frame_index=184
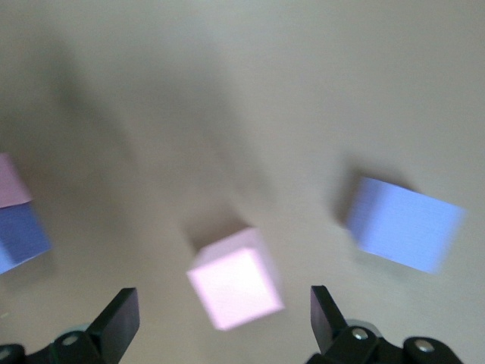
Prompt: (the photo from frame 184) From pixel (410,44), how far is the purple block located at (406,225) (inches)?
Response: Approximately 6.7in.

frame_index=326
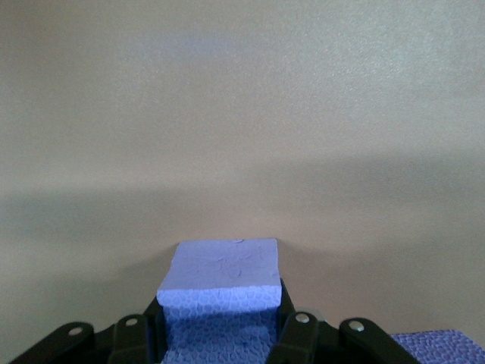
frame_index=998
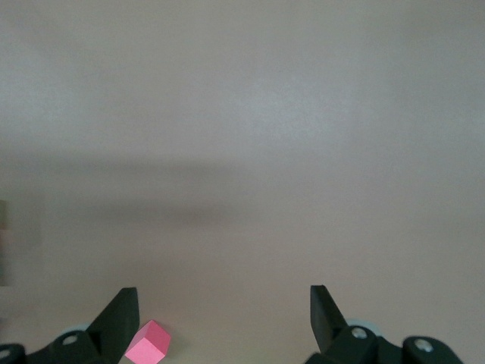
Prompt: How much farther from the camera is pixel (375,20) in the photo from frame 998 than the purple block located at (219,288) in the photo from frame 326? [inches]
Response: 16.8in.

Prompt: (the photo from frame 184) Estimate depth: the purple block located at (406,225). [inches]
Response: Approximately 9.3in.

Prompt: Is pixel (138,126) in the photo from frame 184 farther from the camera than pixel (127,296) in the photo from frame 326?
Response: Yep.

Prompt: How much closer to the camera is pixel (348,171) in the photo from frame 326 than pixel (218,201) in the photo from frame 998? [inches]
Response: 17.0in.

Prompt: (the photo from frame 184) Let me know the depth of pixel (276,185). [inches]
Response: Approximately 11.9in.

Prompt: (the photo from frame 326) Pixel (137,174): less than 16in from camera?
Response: Yep.

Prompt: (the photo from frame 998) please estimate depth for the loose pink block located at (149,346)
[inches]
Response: Approximately 23.4in.

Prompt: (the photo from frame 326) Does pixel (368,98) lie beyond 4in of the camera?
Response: Yep.

